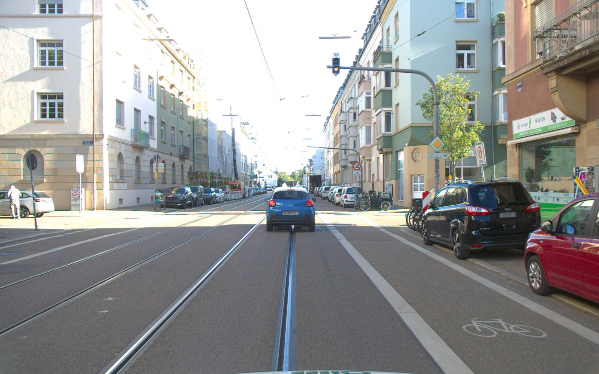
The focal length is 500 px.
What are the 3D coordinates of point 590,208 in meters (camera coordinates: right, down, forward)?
(3.71, 0.30, 6.55)

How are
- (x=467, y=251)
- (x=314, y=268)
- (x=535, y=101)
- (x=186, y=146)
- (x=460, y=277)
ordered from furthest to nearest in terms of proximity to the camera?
(x=186, y=146)
(x=535, y=101)
(x=467, y=251)
(x=314, y=268)
(x=460, y=277)

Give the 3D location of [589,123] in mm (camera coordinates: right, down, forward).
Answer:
(7195, -1465, 12712)

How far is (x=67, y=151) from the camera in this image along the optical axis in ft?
107

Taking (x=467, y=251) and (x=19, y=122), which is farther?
(x=19, y=122)

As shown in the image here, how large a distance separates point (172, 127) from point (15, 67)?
19.5 m

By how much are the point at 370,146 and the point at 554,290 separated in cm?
4327

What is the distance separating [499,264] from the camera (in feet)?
33.5

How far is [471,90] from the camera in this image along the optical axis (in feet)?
109

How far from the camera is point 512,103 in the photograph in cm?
1769

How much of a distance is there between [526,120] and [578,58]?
5004mm

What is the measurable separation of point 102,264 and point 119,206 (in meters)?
26.5

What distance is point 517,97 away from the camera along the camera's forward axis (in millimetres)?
17328

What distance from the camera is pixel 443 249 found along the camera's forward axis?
1297 centimetres

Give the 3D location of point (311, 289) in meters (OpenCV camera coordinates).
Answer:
(0.10, 1.53, 7.69)

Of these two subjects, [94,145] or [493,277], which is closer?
[493,277]

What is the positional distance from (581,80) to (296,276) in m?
9.13

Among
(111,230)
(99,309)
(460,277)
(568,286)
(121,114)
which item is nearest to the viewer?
(99,309)

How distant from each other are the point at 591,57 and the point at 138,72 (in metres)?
35.7

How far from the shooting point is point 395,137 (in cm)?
3820

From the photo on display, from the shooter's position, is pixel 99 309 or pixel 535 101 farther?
pixel 535 101

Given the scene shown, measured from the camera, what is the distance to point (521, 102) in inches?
669

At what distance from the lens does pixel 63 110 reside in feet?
107
